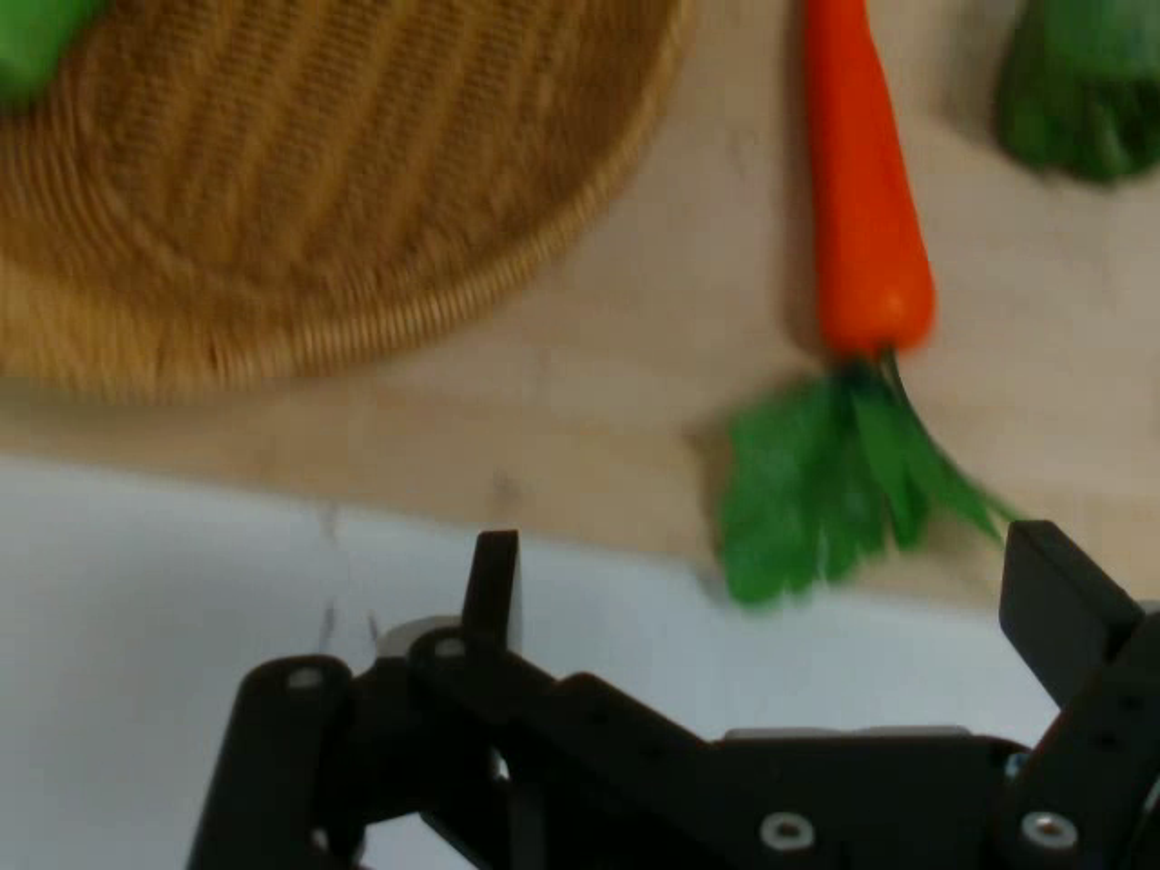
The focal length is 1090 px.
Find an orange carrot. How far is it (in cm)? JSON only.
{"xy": [867, 200], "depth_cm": 38.5}
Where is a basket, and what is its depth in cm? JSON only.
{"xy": [365, 343], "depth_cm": 36.1}
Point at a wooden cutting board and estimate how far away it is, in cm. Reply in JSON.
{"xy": [600, 415], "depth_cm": 39.4}
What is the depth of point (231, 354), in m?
0.354
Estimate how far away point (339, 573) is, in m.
0.375
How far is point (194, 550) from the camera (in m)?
0.375
